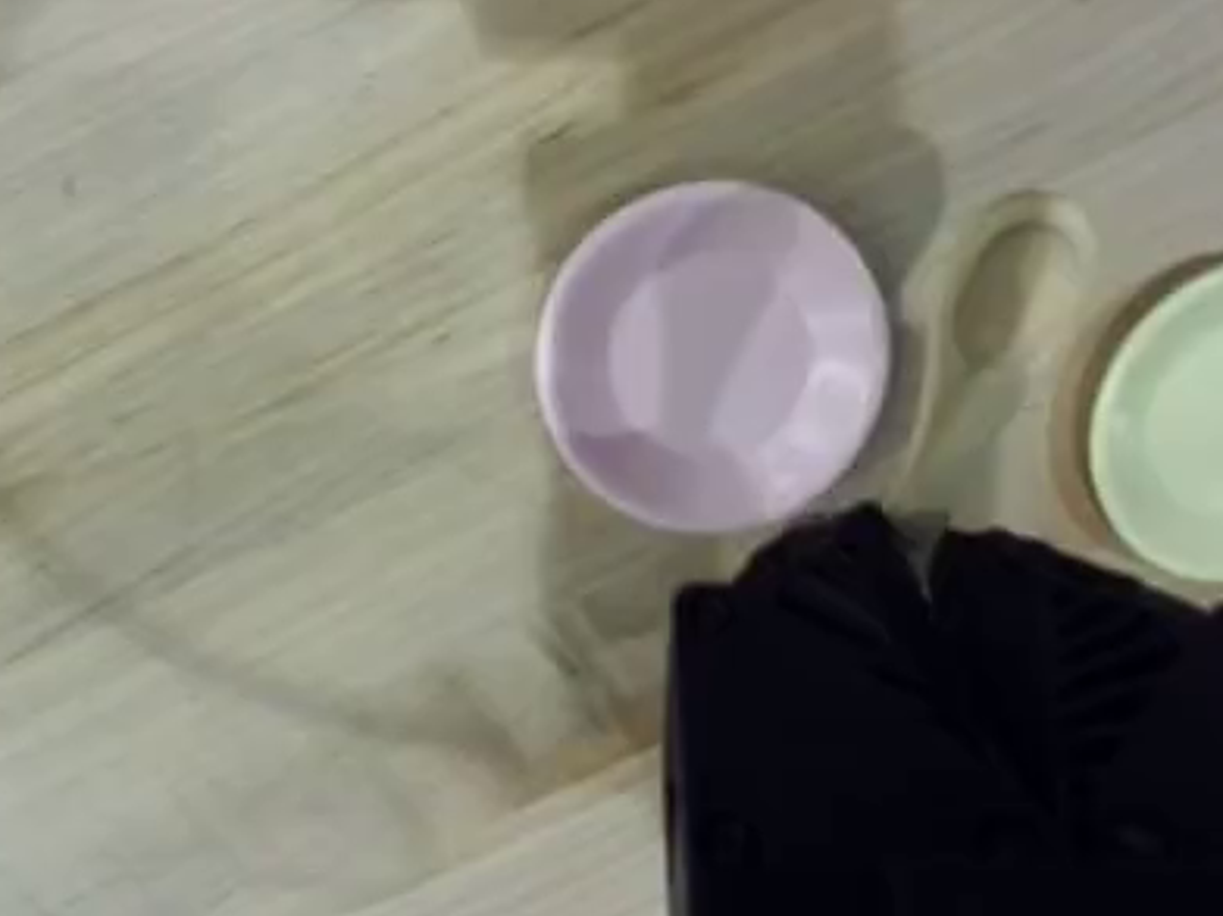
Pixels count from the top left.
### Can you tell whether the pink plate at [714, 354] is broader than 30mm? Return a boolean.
true

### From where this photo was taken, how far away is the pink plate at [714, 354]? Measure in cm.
25.9cm

